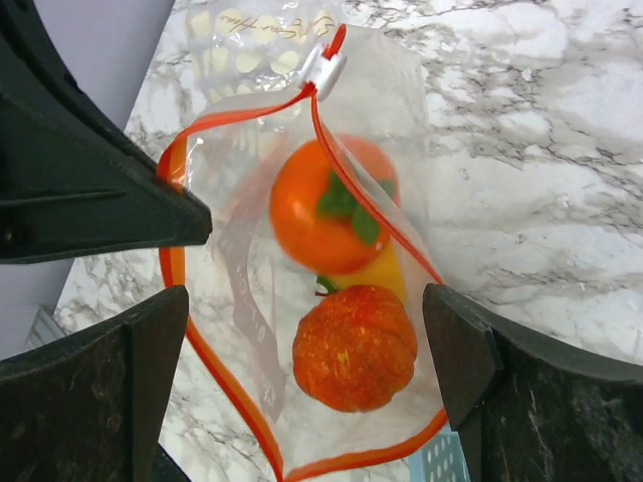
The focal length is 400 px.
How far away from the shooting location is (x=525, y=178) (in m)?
0.34

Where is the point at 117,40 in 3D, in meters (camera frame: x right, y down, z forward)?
(-0.340, -0.333, 0.644)

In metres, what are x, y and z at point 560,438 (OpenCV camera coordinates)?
(0.041, 0.033, 0.067)

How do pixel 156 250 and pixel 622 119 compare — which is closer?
pixel 622 119

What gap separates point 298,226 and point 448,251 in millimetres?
194

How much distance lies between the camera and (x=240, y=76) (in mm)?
399

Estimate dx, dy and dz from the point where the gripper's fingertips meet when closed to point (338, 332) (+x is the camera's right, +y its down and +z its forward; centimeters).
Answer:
(1.5, 3.1, 6.9)

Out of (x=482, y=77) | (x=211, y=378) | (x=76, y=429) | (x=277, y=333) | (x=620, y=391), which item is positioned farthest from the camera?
(x=211, y=378)

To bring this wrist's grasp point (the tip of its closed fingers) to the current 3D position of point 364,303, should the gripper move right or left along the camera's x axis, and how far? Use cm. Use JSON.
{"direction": "right", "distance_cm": 3.0}

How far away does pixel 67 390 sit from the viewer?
7.7cm

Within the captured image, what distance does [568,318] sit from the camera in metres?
0.31

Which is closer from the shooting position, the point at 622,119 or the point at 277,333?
the point at 622,119

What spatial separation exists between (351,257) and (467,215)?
0.594 ft

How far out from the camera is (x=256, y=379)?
1.494ft

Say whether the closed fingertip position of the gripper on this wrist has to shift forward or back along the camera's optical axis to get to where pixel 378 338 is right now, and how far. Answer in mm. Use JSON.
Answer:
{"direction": "forward", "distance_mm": 65}

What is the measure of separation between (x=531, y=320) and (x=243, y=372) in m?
0.32

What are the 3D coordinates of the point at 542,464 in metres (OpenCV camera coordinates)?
(0.042, 0.042, 0.075)

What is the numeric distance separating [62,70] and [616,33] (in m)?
0.40

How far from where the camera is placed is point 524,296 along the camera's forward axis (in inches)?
12.97

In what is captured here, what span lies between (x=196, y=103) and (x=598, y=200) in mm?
523

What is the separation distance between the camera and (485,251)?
13.80 inches

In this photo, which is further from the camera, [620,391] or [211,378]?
[211,378]

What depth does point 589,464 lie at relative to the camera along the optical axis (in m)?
0.06

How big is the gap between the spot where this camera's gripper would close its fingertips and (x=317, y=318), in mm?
85

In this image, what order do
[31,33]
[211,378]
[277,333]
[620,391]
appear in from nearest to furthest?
[620,391] < [31,33] < [277,333] < [211,378]

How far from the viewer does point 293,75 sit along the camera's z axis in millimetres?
376

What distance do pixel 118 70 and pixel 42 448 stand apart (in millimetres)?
741
